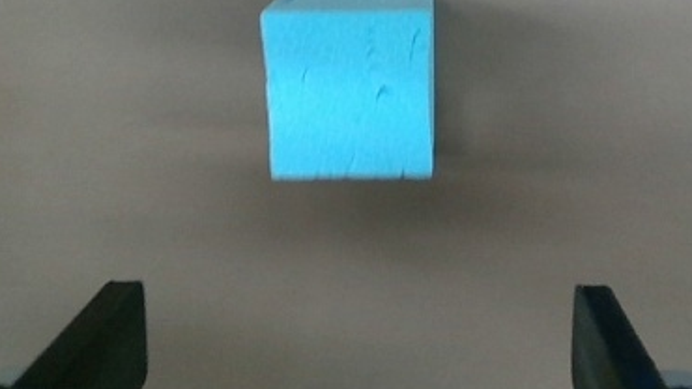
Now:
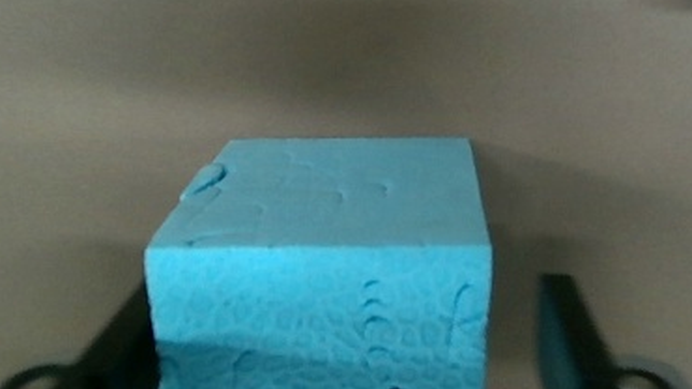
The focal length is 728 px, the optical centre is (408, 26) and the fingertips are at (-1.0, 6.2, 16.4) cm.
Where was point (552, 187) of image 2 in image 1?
[484, 18]
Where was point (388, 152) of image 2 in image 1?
out of view
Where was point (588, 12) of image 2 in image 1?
out of view
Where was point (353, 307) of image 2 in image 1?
[361, 44]
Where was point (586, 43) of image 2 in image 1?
out of view
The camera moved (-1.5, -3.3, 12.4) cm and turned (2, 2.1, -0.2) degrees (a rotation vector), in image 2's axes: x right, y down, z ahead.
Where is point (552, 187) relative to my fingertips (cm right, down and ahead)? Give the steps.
In image 1: (484, 18)
Lens distortion: small
Corrected for the turn = (484, 18) rotated by (-2, -2.1, 0.2) degrees = (457, 44)
Disparity in y = 44 − 187 = -143 px
Pixels from centre = 44 − 26 = 18 px
Depth = (focal length × move down − pixels from centre × move ahead) ÷ disparity = (728 × (-3.3) − 18 × 12.4) ÷ (-143) = (-2402.4 − 223.2) ÷ (-143) = -2625.6 ÷ (-143) = 18.4 cm
Right of the camera = (x − centre x) × depth ÷ focal length = (552 − 408) × 18.4 ÷ 728 = 3.6 cm
Down from the camera = (y − centre y) × depth ÷ focal length = (187 − 26) × 18.4 ÷ 728 = 4.1 cm
Offset = (right, down, depth) − fingertips = (3.6, 4.1, 18.4) − (-1.0, 6.2, 16.4) = (4.6, -2.1, 2.0) cm
Between the fingers? no
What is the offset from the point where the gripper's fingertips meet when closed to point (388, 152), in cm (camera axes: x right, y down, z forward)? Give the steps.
In image 1: out of view, so can't triangulate
Depth by eye ≈ 16.9 cm
Right of the camera = (x − centre x) × depth ÷ focal length = (388 − 408) × 16.9 ÷ 728 = -0.5 cm
Down from the camera = (y − centre y) × depth ÷ focal length = (152 − 26) × 16.9 ÷ 728 = 2.9 cm
Offset = (right, down, depth) − fingertips = (-0.5, 2.9, 16.9) − (-1.0, 6.2, 16.4) = (0.5, -3.3, 0.5) cm
Between the fingers? no
